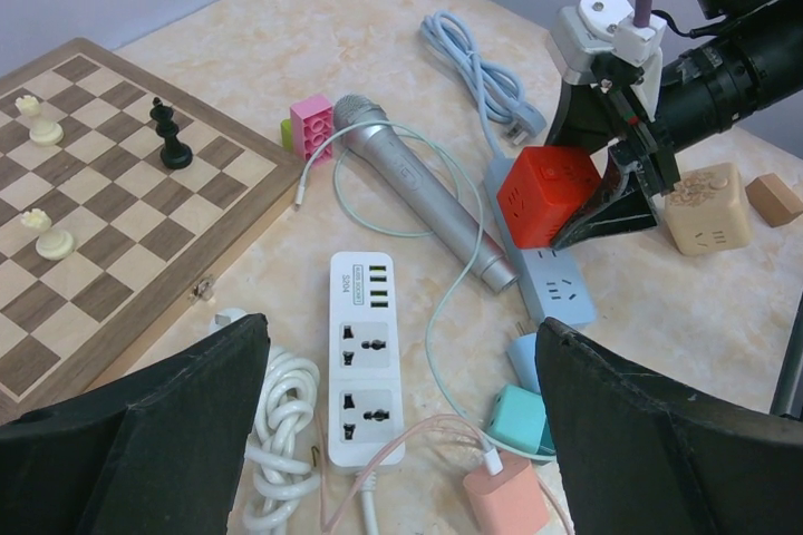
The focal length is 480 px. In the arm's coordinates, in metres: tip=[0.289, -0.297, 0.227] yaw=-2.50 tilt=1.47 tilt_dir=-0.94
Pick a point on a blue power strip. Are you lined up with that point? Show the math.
Blue power strip: at (551, 283)
Spot straight below the gripper: (369, 460)
Error right in the image ≈ 0.143 m
Error up in the image ≈ 0.141 m
Image right, in the arm's axes = (cos(yaw), sin(yaw)) = (cos(-2.50), sin(-2.50)) = (-0.801, -0.598)
Image up, in the arm's axes = (-sin(yaw), cos(yaw)) = (0.598, -0.801)
Move = error right · image right + error up · image up = 0.143 · (-0.801, -0.598) + 0.141 · (0.598, -0.801) = (-0.030, -0.198) m
New position = tip + move = (0.289, -0.297) + (-0.030, -0.198) = (0.259, -0.495) m
Length of the move = √((-0.030)² + (-0.198)²) = 0.200 m
Lined up (within 0.02 m)? 0.200 ≥ 0.02, so no
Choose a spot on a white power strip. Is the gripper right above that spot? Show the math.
White power strip: at (364, 407)
Spot straight below the gripper: (369, 460)
Error right in the image ≈ -0.004 m
Error up in the image ≈ 0.034 m
Image right, in the arm's axes = (cos(yaw), sin(yaw)) = (cos(-2.50), sin(-2.50)) = (-0.801, -0.598)
Image up, in the arm's axes = (-sin(yaw), cos(yaw)) = (0.598, -0.801)
Move = error right · image right + error up · image up = -0.004 · (-0.801, -0.598) + 0.034 · (0.598, -0.801) = (0.024, -0.025) m
New position = tip + move = (0.289, -0.297) + (0.024, -0.025) = (0.313, -0.322) m
Length of the move = √(0.024² + (-0.025)²) = 0.035 m
Lined up (within 0.02 m)? 0.035 ≥ 0.02, so no
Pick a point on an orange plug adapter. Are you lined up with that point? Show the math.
Orange plug adapter: at (551, 183)
Spot straight below the gripper: (369, 460)
Error right in the image ≈ 0.128 m
Error up in the image ≈ 0.190 m
Image right, in the arm's axes = (cos(yaw), sin(yaw)) = (cos(-2.50), sin(-2.50)) = (-0.801, -0.598)
Image up, in the arm's axes = (-sin(yaw), cos(yaw)) = (0.598, -0.801)
Move = error right · image right + error up · image up = 0.128 · (-0.801, -0.598) + 0.190 · (0.598, -0.801) = (0.011, -0.229) m
New position = tip + move = (0.289, -0.297) + (0.011, -0.229) = (0.300, -0.526) m
Length of the move = √(0.011² + (-0.229)²) = 0.229 m
Lined up (within 0.02 m)? 0.229 ≥ 0.02, so no
